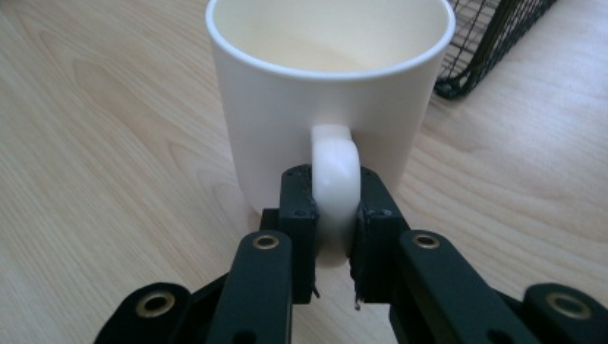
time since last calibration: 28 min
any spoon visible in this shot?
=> No, no spoon in view.
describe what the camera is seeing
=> Black gripper jaws are closed around the handle of a white mug on a wooden surface, with part of a black mesh object at the top right.
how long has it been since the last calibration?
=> It has been 28 minutes since the last calibration.
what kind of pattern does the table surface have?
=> It has a light wood grain pattern.
i need the depth for the smooth white mug at x=331, y=92
Use inches.
=> 3.1 inches.
point x=441, y=103 further than 18 inches from cam
(yes/no)
=> No.
